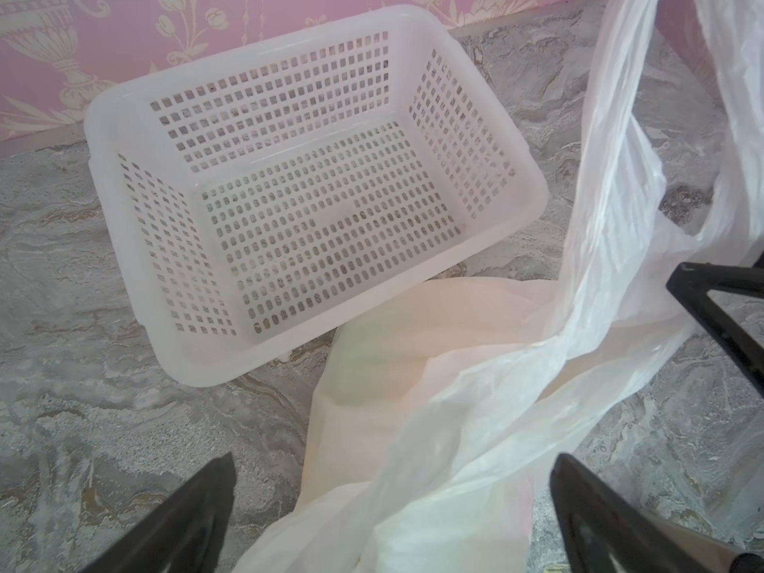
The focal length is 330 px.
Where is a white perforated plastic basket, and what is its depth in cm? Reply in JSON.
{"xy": [316, 164], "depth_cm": 40.3}
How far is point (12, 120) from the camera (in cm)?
37.4
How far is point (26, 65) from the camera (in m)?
0.338
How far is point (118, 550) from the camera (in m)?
0.060
